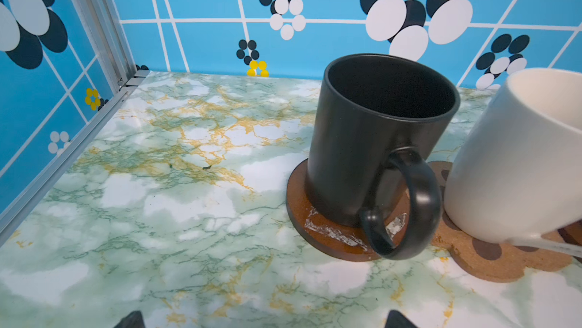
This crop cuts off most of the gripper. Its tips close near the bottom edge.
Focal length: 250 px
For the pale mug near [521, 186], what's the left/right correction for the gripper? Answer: Right by 16.2 centimeters
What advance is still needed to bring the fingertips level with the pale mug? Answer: 7.2 centimeters
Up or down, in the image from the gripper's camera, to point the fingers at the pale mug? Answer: Up
